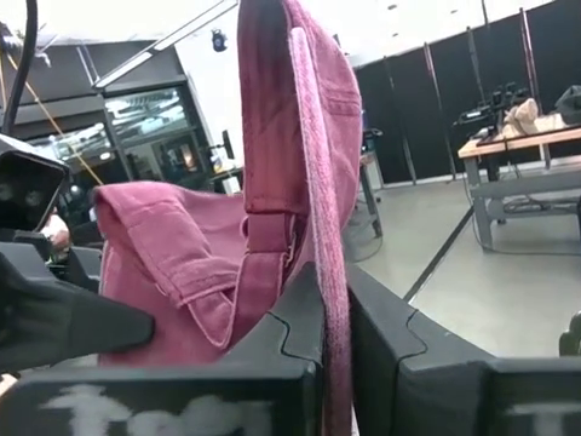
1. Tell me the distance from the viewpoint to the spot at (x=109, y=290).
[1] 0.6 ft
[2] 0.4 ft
1
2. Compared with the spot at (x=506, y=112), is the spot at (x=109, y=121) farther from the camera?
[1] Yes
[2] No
1
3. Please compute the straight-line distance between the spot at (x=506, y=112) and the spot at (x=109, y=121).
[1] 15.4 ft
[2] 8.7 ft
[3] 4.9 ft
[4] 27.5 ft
1
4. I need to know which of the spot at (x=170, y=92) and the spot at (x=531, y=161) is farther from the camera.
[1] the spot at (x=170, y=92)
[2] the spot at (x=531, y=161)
1
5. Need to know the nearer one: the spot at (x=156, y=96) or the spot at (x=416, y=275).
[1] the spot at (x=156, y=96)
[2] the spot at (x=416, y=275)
2
